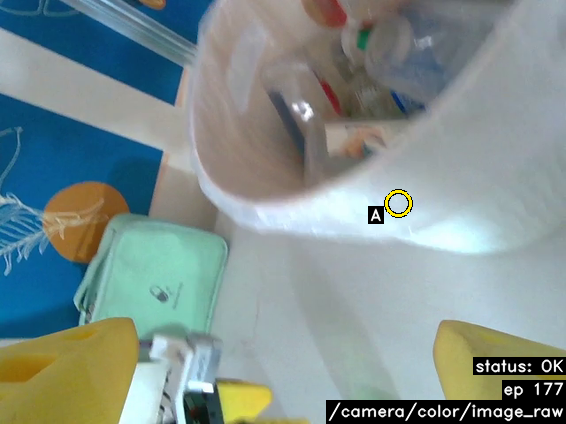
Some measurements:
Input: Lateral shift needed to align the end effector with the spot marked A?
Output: right 52 mm
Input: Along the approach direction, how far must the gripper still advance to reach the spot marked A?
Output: 76 mm
